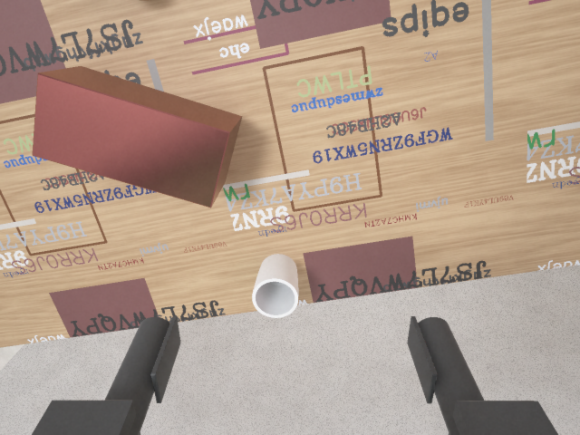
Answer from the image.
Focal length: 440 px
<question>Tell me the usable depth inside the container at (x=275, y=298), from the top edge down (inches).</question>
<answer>About 2in</answer>
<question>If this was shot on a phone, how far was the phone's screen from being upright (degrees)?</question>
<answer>About 67°</answer>
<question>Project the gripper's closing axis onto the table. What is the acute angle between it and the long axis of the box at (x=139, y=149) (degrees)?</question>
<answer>About 17°</answer>
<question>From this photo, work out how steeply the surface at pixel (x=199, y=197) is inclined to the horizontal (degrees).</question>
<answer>About 0°</answer>
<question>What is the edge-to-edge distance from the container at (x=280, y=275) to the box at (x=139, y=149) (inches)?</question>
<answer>About 3in</answer>
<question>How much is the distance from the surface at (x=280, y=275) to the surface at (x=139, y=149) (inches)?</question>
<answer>About 6in</answer>
